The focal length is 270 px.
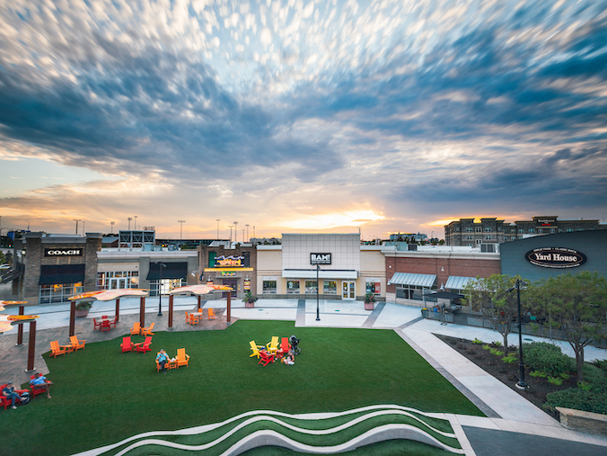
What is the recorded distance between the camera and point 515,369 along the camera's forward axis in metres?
16.3

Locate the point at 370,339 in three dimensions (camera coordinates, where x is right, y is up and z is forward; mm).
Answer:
(5408, -9014, 21806)

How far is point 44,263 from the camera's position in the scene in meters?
32.6

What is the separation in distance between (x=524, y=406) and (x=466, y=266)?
18.7m

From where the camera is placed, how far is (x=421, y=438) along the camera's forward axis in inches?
406

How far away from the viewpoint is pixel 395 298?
114ft

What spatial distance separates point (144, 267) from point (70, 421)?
28.1 metres

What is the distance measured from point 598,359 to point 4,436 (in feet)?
104

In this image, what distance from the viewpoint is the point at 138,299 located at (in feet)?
121

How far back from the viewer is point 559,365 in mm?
15098

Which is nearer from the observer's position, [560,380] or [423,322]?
[560,380]

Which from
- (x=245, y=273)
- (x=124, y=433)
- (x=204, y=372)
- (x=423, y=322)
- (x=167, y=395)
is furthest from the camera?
(x=245, y=273)

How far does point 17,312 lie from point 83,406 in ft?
88.5

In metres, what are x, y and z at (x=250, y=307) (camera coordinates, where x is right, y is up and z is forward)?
(-6.31, -9.69, 33.30)

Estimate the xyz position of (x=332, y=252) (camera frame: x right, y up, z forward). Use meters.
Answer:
(4.04, -3.43, 37.24)

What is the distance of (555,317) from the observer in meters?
16.6

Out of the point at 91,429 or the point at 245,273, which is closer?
the point at 91,429

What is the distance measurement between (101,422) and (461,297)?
98.5 ft

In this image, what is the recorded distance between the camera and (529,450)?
32.2 ft

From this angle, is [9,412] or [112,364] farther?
[112,364]

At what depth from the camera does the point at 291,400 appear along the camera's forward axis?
13196 mm

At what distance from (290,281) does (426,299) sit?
1746 centimetres

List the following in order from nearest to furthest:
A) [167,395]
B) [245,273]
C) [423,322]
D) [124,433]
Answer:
[124,433], [167,395], [423,322], [245,273]
